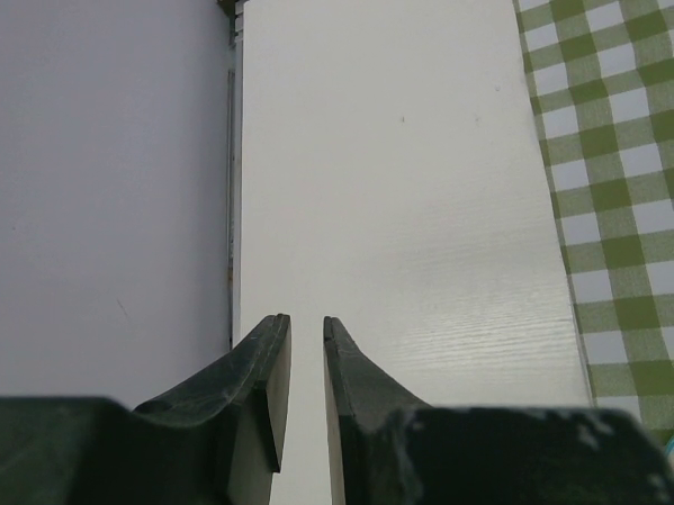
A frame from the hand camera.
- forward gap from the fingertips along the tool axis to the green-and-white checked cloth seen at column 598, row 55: 30 centimetres
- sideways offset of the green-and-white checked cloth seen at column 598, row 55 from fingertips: 24 centimetres right
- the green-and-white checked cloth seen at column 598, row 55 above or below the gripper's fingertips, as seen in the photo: above
